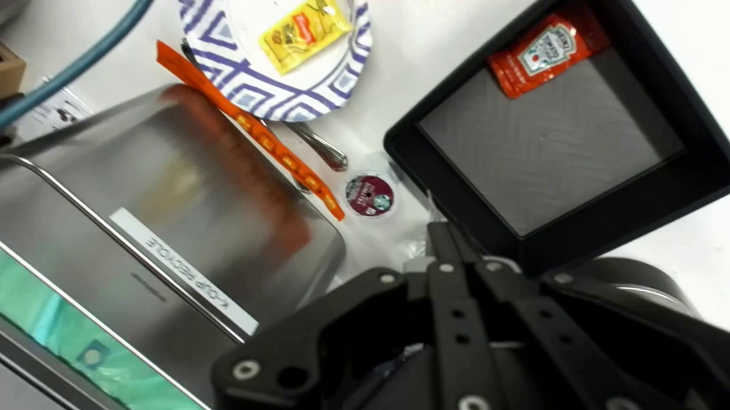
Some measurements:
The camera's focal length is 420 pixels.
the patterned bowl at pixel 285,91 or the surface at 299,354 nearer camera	surface at 299,354
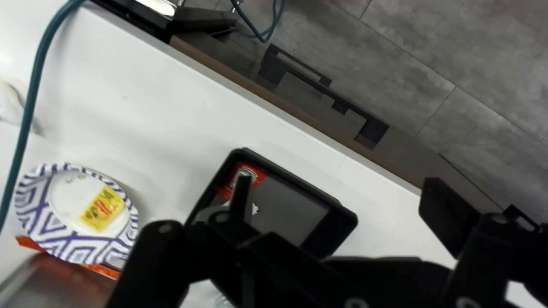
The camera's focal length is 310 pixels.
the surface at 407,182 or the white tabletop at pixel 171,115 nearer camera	white tabletop at pixel 171,115
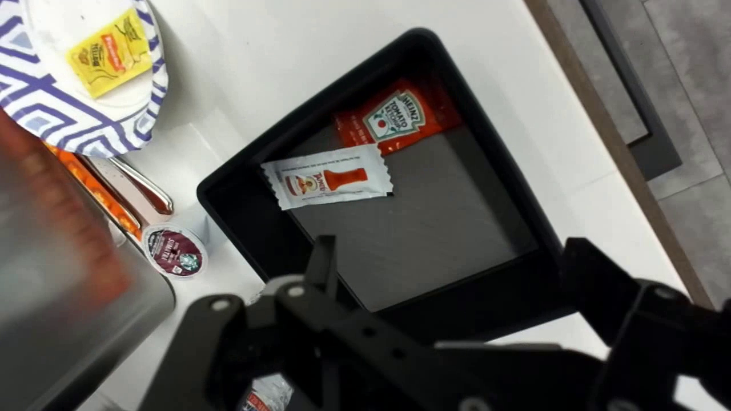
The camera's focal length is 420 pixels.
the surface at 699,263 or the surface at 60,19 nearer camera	surface at 60,19
